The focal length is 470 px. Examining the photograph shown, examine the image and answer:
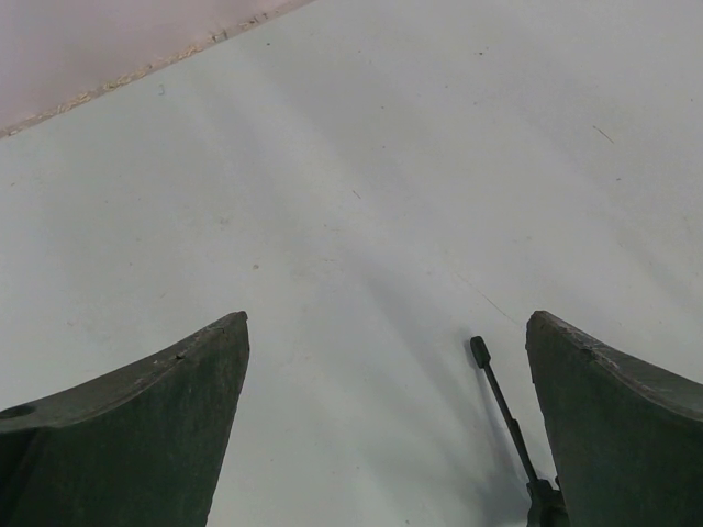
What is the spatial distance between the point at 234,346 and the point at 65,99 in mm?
473

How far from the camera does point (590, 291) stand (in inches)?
14.13

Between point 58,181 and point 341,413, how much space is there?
0.321 m

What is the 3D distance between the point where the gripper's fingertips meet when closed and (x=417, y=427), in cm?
20.4

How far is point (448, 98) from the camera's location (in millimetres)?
451

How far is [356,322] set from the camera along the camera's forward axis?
1.186 feet

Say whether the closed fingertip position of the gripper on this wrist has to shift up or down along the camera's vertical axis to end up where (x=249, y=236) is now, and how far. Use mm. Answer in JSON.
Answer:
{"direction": "up", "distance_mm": 41}

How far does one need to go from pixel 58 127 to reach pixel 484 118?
39.9 centimetres

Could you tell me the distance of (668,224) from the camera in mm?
379

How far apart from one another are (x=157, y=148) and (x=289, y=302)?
0.199 m

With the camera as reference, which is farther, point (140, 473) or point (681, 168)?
point (681, 168)

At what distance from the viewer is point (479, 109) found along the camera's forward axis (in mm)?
443

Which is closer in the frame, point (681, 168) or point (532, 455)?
point (532, 455)

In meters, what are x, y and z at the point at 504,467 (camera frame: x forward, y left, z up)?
(0.311, -0.104, -0.138)

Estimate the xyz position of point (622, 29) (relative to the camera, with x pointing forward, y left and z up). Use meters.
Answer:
(0.479, -0.290, 0.252)

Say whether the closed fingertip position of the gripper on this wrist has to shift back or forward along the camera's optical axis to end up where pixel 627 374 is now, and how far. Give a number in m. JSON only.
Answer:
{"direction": "back", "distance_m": 0.061}

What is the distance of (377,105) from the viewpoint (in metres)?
0.451

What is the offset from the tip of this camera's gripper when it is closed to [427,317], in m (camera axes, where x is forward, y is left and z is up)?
(0.211, -0.048, -0.022)

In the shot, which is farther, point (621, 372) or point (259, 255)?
point (259, 255)

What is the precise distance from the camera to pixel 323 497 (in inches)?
12.28

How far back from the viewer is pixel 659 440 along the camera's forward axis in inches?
2.82

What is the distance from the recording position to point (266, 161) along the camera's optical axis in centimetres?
43.0

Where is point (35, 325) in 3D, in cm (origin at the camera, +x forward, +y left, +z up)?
(37.8, 23.9, -4.7)

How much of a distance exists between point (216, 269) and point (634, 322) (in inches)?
13.00

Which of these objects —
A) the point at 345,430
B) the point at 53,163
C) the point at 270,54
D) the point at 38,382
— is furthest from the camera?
the point at 270,54

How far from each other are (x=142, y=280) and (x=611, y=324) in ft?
1.209

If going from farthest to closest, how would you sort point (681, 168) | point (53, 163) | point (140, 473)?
point (53, 163)
point (681, 168)
point (140, 473)
